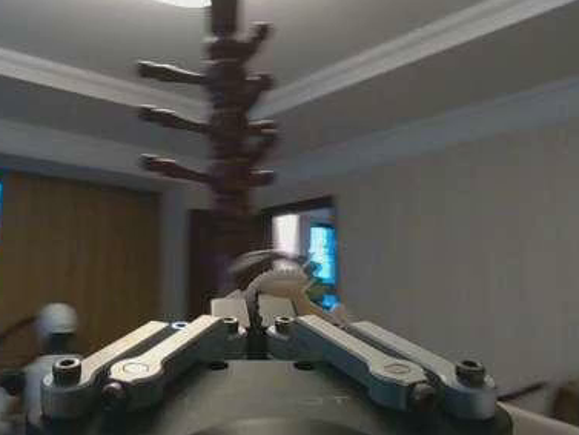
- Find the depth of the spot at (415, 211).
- 4.27 m.
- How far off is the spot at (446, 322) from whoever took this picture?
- 4.04 m.
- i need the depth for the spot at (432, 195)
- 4.19 m.
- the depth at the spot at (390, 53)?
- 3.30 m.
